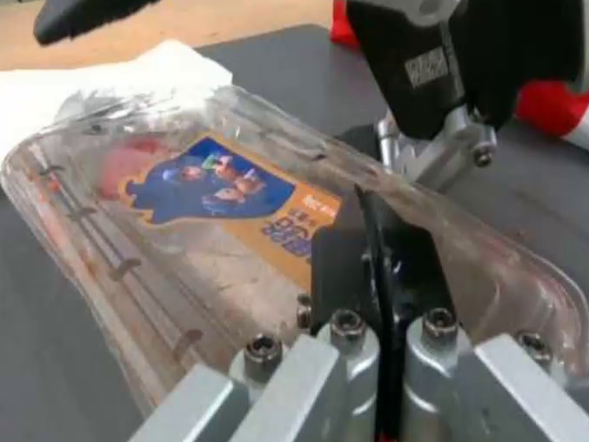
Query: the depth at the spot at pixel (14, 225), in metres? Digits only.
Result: 0.208
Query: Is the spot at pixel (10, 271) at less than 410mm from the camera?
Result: yes
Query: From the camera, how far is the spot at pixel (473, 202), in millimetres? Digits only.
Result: 216
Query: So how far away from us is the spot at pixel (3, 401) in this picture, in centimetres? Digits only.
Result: 14.2
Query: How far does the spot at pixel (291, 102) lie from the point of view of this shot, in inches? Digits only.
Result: 12.3
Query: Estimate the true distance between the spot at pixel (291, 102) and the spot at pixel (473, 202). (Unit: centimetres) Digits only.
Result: 14.9
